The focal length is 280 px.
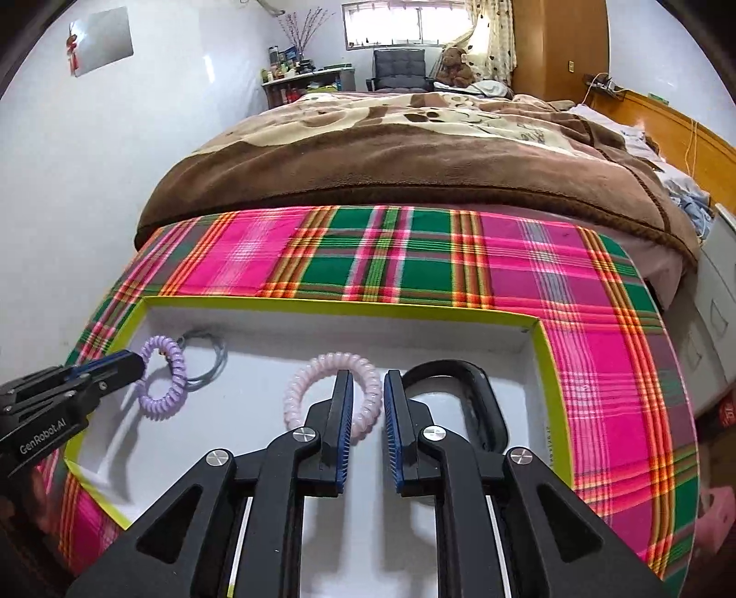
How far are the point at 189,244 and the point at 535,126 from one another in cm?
106.5

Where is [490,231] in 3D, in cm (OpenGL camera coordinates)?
(11.5, 7.2, -23.6)

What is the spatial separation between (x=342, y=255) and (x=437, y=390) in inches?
5.29

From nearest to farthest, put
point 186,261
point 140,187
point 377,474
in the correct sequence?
1. point 377,474
2. point 186,261
3. point 140,187

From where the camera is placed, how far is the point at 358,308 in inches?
5.96

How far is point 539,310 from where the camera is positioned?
173 millimetres

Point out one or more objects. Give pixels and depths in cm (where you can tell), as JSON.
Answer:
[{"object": "pink coil hair tie", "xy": [301, 384]}, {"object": "brown blanket", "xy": [414, 152], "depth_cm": 54.2}, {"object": "black band", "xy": [483, 396]}]

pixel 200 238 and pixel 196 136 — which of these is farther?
pixel 196 136

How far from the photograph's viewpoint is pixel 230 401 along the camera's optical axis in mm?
149

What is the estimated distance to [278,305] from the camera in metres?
0.160

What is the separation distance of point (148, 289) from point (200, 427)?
191 millimetres

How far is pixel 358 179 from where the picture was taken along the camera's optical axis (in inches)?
20.61

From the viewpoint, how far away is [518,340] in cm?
14.0

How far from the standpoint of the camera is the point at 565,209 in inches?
17.53

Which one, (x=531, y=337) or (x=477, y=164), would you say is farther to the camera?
(x=477, y=164)

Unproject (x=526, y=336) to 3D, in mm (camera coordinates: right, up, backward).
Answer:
(88, -15, -136)

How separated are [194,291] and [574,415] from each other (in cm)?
30.5

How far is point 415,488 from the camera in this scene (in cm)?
6.2
